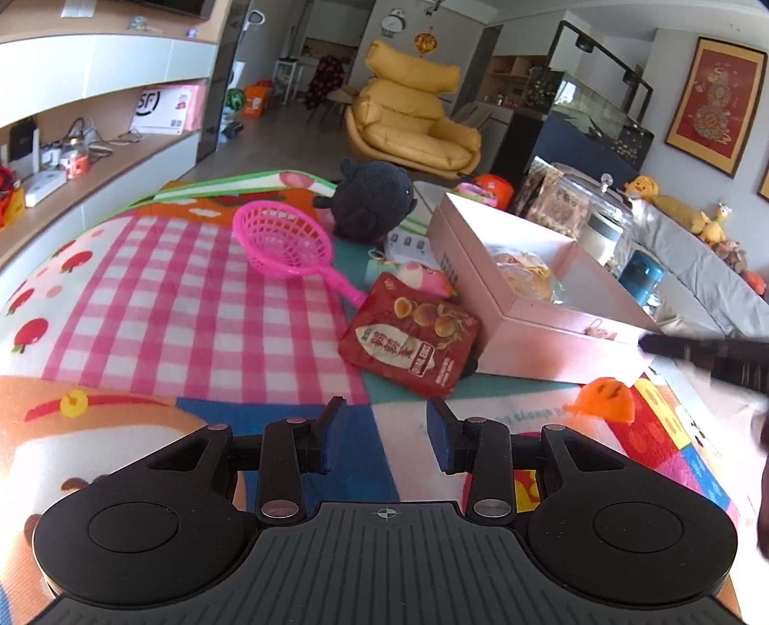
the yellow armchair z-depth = 198.8 centimeters
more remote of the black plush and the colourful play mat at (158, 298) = the black plush
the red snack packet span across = 7.9 centimeters
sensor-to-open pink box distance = 23.0 centimeters
